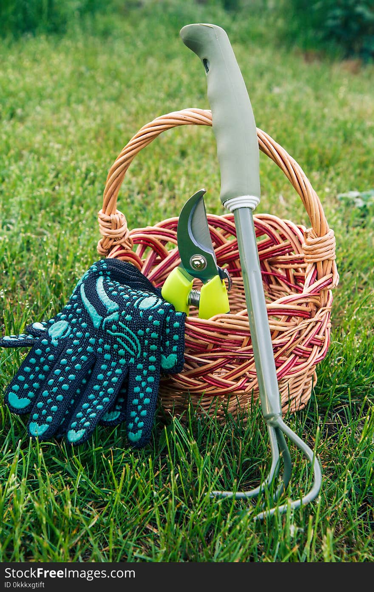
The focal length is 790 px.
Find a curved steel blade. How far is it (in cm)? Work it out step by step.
Pixel: (195, 239)
Edges: (191, 197), (204, 282)
Size in pixels = sqrt((204 - 191)^2 + (282 - 197)^2) = 86 px
Real size ≈ 8.3 cm
Distance from the camera = focal length * real size / size in pixels = 790 * 8.3 / 86 = 76.2 cm
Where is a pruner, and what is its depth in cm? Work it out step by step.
Pixel: (196, 265)
Edges: (192, 196), (201, 318)
Size in pixels = sqrt((201 - 192)^2 + (318 - 196)^2) = 122 px
Real size ≈ 11.7 cm
Distance from the camera = focal length * real size / size in pixels = 790 * 11.7 / 122 = 75.8 cm
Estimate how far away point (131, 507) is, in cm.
67.4
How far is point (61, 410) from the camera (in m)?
0.693
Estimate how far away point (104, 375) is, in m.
0.705
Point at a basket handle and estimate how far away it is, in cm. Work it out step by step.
Pixel: (267, 145)
Edges: (111, 167), (333, 232)
Size in pixels = sqrt((333 - 111)^2 + (232 - 167)^2) = 231 px
Real size ≈ 22.0 cm
Distance from the camera = focal length * real size / size in pixels = 790 * 22.0 / 231 = 75.2 cm
